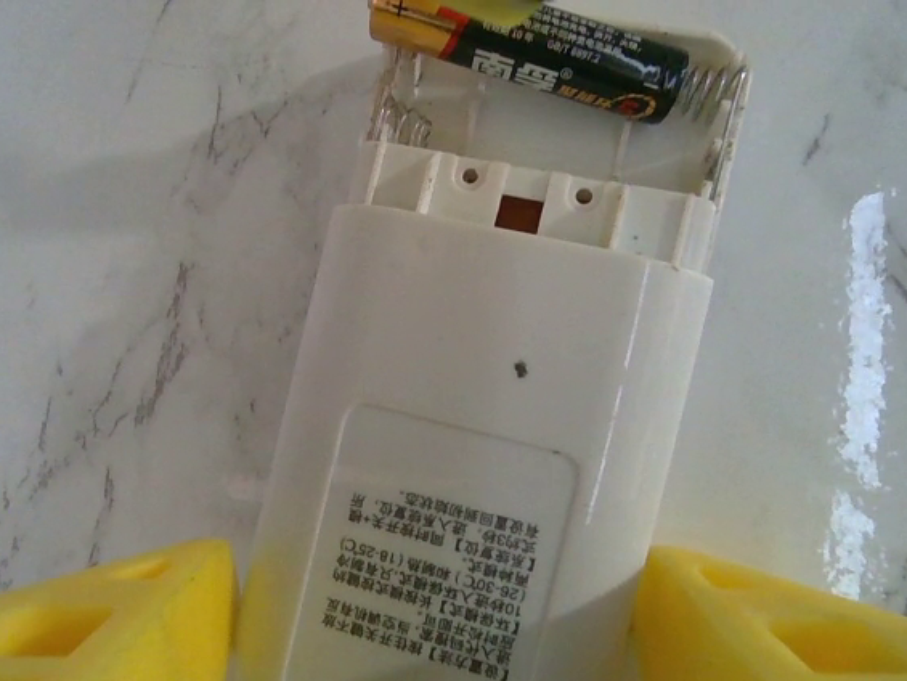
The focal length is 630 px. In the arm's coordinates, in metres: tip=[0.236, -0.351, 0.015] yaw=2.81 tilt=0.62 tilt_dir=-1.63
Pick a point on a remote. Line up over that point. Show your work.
Remote: at (464, 402)
Where the gripper would land: (436, 578)
Offset right in the picture ≈ 0.007 m
Offset up in the picture ≈ 0.027 m
Picture right, in the arm's axes = (cos(yaw), sin(yaw)) = (cos(2.81), sin(2.81)) = (-0.946, 0.326)
Picture up, in the arm's axes = (-sin(yaw), cos(yaw)) = (-0.326, -0.946)
Move = offset right × picture right + offset up × picture up = 0.007 × (-0.946, 0.326) + 0.027 × (-0.326, -0.946) = (-0.015, -0.023) m
Goal = tip + move = (0.236, -0.351) + (-0.015, -0.023) = (0.221, -0.374) m
Distance to move = √((-0.015)² + (-0.023)²) = 0.027 m
Already lined up (within 0.02 m)? 0.027 ≥ 0.02, so no
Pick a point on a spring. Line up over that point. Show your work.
Spring: at (713, 105)
Where the gripper would land: (436, 578)
Offset right in the picture ≈ 0.041 m
Offset up in the picture ≈ 0.069 m
Picture right, in the arm's axes = (cos(yaw), sin(yaw)) = (cos(2.81), sin(2.81)) = (-0.946, 0.326)
Picture up, in the arm's axes = (-sin(yaw), cos(yaw)) = (-0.326, -0.946)
Move = offset right × picture right + offset up × picture up = 0.041 × (-0.946, 0.326) + 0.069 × (-0.326, -0.946) = (-0.061, -0.052) m
Goal = tip + move = (0.236, -0.351) + (-0.061, -0.052) = (0.175, -0.403) m
Distance to move = √((-0.061)² + (-0.052)²) = 0.080 m
Already lined up (within 0.02 m)? 0.080 ≥ 0.02, so no
